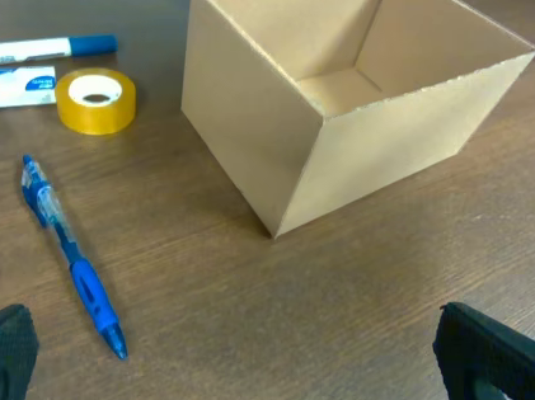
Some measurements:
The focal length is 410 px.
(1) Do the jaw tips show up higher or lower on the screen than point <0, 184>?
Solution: lower
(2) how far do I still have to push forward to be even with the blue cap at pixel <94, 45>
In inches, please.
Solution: 11.4 inches
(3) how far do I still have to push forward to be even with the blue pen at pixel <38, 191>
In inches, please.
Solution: 5.7 inches
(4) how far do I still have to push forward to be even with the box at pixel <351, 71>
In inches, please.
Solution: 13.4 inches
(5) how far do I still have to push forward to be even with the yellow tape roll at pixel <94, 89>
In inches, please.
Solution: 9.3 inches
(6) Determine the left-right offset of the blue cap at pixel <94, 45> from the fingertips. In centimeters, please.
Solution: left by 12.3 centimeters
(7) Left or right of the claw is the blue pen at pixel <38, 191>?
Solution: left
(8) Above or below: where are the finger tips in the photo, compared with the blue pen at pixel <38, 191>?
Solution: below
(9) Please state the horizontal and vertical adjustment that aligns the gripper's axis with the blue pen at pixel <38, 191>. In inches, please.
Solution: left by 4.7 inches, down by 1.7 inches
